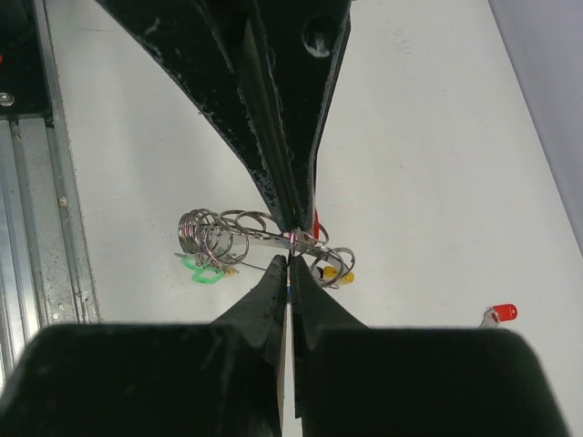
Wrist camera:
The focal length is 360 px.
farther from camera: the surface at 32,82 or the surface at 453,395?
The surface at 32,82.
farther from camera: the surface at 392,46 or the surface at 323,42?
The surface at 392,46.
farther from camera: the surface at 231,169 or the surface at 430,202?
The surface at 430,202.
What distance separates the surface at 231,169 from the surface at 453,395? A rough figure will do.
~0.40 metres.
